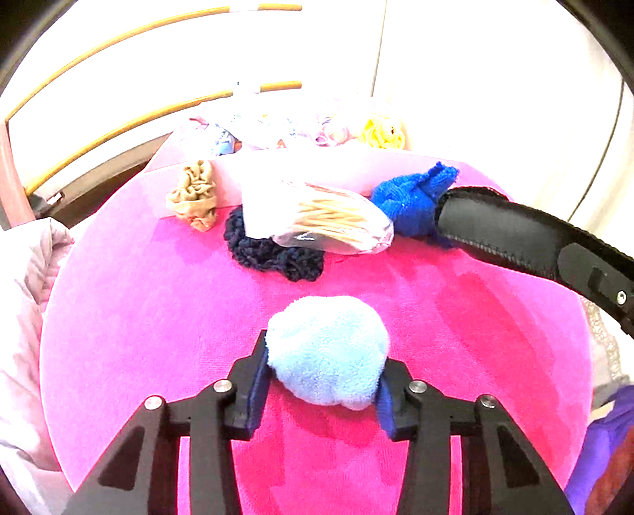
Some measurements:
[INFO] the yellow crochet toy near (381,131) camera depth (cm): 21.1
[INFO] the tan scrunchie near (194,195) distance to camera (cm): 16.3
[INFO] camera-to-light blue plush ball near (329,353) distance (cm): 8.8
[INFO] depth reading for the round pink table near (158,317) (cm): 15.5
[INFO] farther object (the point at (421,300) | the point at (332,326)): point at (421,300)
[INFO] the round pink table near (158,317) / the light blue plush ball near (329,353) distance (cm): 13.4
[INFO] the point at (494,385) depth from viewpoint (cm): 13.6
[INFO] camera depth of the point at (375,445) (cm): 11.8
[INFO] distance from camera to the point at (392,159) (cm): 18.5
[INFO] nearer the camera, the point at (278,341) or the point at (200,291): point at (278,341)
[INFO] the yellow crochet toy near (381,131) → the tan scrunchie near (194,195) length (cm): 18.0
